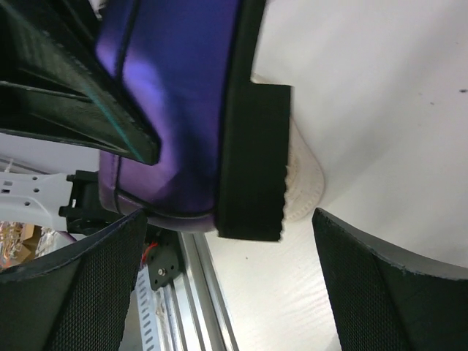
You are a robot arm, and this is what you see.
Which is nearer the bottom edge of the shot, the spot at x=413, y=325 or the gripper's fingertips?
the spot at x=413, y=325
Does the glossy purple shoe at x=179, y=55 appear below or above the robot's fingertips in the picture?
above
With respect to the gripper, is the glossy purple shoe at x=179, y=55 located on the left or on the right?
left
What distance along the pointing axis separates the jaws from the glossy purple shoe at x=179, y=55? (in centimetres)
2.9
